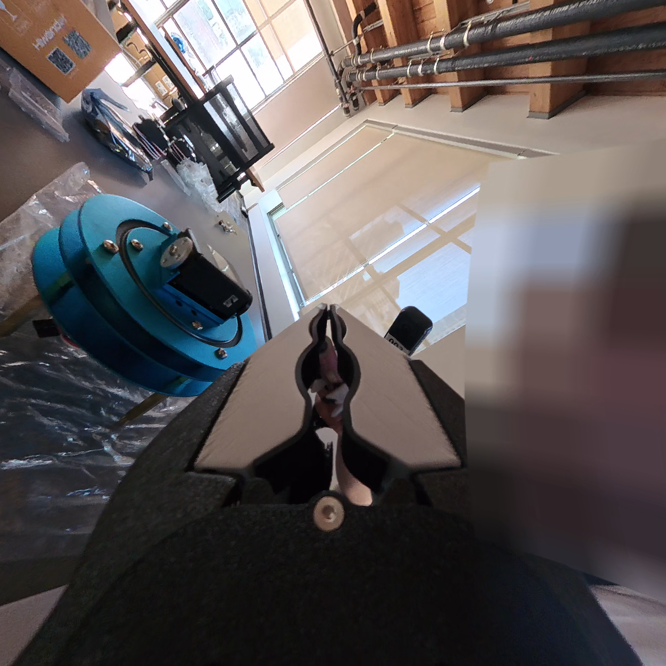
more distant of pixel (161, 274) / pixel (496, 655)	pixel (161, 274)
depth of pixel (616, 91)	217.8cm
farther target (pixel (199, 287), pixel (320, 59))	pixel (320, 59)
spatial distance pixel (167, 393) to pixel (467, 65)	372.6cm
